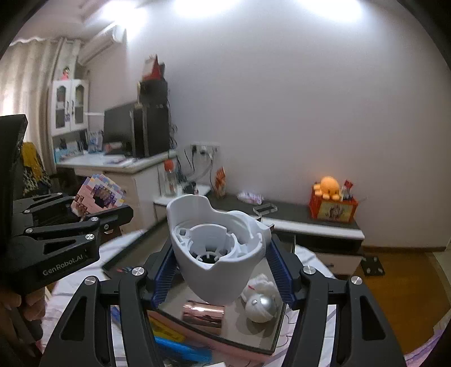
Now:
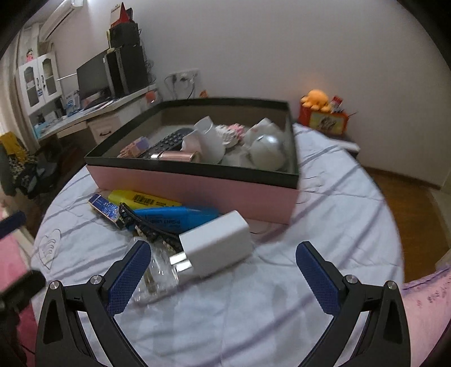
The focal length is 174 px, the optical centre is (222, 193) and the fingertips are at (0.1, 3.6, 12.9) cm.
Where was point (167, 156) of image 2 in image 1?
[185, 310]
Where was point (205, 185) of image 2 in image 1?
[205, 339]
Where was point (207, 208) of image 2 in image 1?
[204, 349]
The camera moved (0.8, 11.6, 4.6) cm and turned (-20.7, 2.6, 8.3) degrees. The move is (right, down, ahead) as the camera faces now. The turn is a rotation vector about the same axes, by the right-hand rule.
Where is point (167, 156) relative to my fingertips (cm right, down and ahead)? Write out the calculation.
Match in image 1: (185, 310)
Lens distortion: too large to triangulate
Depth ≈ 17.7 cm
Right of the camera ≈ -5.8 cm
Down from the camera ≈ -4.0 cm
Offset = (right, down, depth) - fingertips = (-5.8, -4.0, 17.7) - (0.1, 3.6, 12.9) = (-5.9, -7.6, 4.8) cm
Between the fingers? no
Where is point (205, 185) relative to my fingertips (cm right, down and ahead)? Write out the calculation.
Match in image 1: (205, 339)
Lens distortion: too large to triangulate
Depth ≈ 15.4 cm
Right of the camera = (x - centre x) * depth / focal length = (205 - 222) * 15.4 / 174 = -1.5 cm
Down from the camera = (y - centre y) * depth / focal length = (185 - 193) * 15.4 / 174 = -0.7 cm
Offset = (right, down, depth) - fingertips = (-1.5, -0.7, 15.4) - (0.1, 3.6, 12.9) = (-1.6, -4.3, 2.5) cm
Between the fingers? no
